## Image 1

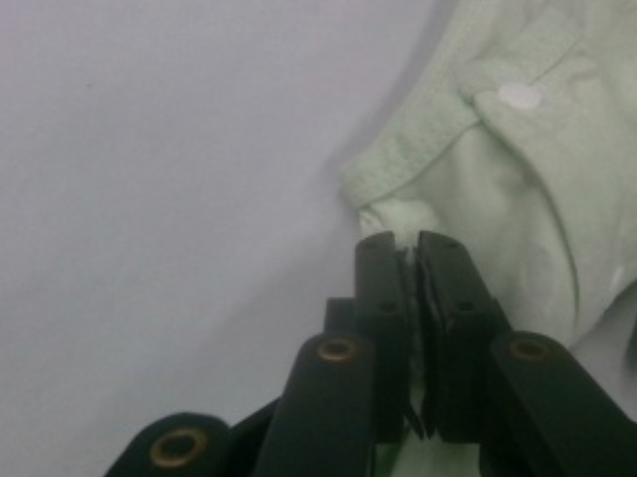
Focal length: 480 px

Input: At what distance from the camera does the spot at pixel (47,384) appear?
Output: About 10.4 centimeters.
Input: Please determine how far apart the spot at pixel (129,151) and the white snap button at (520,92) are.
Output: About 9.6 centimeters.
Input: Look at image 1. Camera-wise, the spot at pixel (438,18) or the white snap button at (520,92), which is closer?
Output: The white snap button at (520,92).
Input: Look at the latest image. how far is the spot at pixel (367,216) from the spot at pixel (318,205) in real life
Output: About 2.2 centimeters.
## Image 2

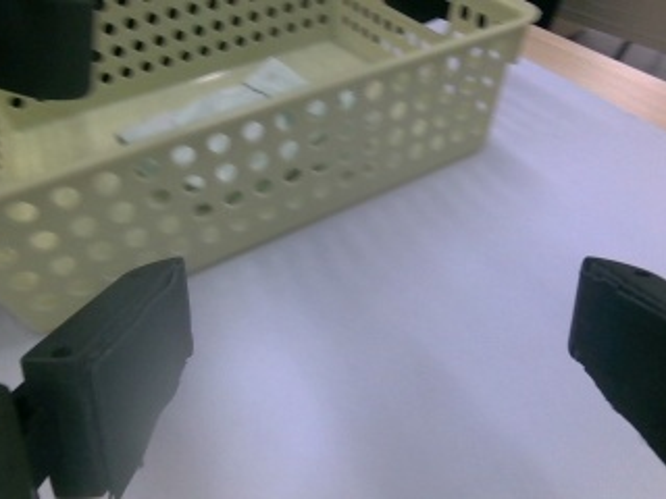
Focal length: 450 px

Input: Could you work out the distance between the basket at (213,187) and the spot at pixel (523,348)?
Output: About 15.1 centimeters.
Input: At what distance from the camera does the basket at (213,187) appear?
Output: About 19.7 centimeters.
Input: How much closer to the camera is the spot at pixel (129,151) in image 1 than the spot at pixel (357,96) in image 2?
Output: 7.3 centimeters.
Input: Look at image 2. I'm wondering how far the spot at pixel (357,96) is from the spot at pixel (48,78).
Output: About 13.1 centimeters.
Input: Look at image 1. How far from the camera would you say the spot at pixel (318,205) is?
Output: About 12.2 centimeters.
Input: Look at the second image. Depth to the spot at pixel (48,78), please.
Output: About 9.6 centimeters.
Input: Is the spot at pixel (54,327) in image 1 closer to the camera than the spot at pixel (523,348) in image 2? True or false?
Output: True.
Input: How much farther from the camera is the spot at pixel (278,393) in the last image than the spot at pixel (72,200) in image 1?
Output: 6.7 centimeters.
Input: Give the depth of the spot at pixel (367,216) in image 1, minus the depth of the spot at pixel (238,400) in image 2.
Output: -8.5 centimeters.
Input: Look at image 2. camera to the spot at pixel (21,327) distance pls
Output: About 21.8 centimeters.
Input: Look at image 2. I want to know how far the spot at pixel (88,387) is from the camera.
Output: About 6.1 centimeters.
